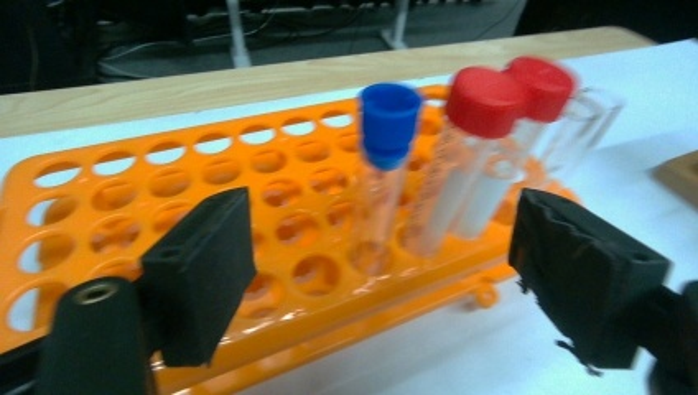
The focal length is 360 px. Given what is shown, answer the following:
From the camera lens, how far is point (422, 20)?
6.666ft

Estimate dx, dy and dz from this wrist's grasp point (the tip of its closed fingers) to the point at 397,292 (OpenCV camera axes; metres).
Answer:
(0.009, 0.029, 0.024)

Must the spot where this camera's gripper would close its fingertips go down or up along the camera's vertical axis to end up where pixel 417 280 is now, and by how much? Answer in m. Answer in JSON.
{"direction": "down", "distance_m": 0.025}

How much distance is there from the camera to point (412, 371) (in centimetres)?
15.8

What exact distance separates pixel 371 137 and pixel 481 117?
2.9 centimetres

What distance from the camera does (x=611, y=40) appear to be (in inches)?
19.17

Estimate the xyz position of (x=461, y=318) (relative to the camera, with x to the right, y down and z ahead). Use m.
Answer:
(0.056, 0.060, 0.177)

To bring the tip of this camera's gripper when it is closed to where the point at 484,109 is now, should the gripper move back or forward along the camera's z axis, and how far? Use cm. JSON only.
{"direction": "back", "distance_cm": 2.3}

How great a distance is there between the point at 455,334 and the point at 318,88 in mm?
262

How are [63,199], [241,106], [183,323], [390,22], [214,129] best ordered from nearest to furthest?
[183,323], [63,199], [214,129], [241,106], [390,22]

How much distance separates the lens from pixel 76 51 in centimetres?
127.5

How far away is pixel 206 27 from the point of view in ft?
5.800

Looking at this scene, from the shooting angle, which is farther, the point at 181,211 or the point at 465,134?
the point at 181,211

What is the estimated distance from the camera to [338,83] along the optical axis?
1.172 feet

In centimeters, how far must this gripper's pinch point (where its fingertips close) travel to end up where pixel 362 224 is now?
1.3

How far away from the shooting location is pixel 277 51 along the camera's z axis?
1.665m

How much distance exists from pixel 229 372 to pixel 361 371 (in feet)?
0.185

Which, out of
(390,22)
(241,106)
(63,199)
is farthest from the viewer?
(390,22)

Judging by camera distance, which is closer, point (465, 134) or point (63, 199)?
point (465, 134)

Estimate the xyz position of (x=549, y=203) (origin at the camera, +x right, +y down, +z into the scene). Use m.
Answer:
(0.046, 0.001, 0.082)

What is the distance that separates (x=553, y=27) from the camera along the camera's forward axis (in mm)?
1302

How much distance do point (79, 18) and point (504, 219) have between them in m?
1.898

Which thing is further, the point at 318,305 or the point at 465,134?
the point at 318,305

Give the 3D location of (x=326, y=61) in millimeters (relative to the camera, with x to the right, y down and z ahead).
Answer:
(-24, -148, 387)

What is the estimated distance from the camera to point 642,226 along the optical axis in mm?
229

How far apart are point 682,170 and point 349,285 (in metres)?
0.265

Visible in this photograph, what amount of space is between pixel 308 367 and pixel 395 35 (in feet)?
5.841
